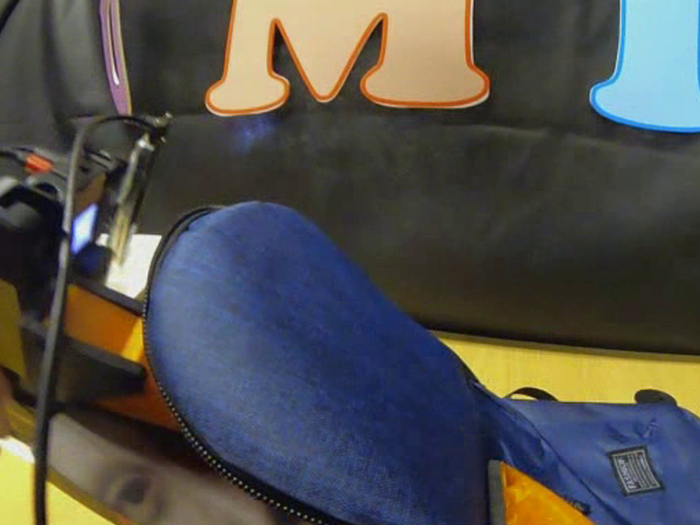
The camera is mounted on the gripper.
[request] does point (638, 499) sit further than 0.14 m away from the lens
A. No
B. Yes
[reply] B
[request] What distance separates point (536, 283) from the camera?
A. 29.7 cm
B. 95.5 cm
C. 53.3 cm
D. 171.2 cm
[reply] C
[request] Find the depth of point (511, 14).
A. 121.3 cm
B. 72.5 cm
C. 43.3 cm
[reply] C
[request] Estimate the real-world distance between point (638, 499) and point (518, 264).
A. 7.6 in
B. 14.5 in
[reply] B
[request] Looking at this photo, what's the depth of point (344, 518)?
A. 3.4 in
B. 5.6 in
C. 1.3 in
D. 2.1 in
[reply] A
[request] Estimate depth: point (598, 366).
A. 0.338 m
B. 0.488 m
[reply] B
